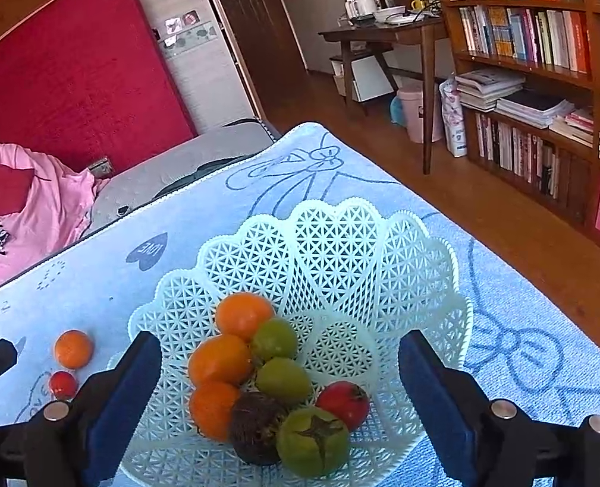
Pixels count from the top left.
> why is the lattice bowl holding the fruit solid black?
it isn't black, the lattice bowl is a pale mint blue.
> From the camera's viewpoint, is point (580, 238) closer in than the fruit-filled lattice basket at pixel (339, 244)? True or false?
False.
> Next: point (393, 256) or point (474, 367), which is closer to the camera?
point (474, 367)
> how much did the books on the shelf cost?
i can't tell what the books cost from a photo.
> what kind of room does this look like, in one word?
bedroom
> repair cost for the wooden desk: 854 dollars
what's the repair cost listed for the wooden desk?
854 dollars
